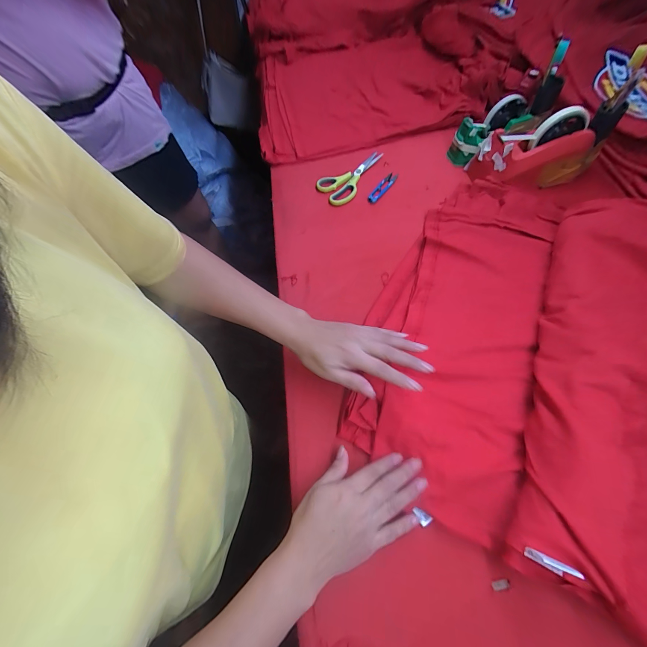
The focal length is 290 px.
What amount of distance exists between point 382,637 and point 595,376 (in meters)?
0.355

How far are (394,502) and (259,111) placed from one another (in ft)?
4.361

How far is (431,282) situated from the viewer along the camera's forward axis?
0.448 metres

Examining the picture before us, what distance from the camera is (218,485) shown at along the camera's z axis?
0.924 feet

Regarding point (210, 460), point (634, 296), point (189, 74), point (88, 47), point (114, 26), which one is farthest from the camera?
point (189, 74)

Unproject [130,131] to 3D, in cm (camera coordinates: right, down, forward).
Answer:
(-47.3, -46.9, 70.0)

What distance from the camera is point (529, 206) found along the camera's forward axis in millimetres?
517

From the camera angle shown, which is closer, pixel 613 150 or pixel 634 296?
pixel 634 296

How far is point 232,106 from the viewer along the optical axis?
1160mm

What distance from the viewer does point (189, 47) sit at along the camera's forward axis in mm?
1050

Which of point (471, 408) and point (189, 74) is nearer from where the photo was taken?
point (471, 408)

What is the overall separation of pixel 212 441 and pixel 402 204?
52.2 centimetres

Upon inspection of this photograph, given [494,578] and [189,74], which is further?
[189,74]

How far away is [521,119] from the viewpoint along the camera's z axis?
0.570 meters

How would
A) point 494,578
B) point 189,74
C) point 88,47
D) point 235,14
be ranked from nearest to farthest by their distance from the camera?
point 494,578 < point 88,47 < point 235,14 < point 189,74

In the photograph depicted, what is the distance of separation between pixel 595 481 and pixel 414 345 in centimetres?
20.8

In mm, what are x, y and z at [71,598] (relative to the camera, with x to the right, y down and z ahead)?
(-121, 132, 137)

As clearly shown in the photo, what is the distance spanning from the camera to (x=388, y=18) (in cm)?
83.2

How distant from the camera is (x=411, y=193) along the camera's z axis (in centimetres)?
57.3

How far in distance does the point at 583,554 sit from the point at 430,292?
32.3cm

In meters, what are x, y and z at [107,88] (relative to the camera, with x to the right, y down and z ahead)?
(-0.469, -0.510, 0.622)

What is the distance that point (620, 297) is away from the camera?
1.205 ft

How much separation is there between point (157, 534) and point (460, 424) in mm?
321
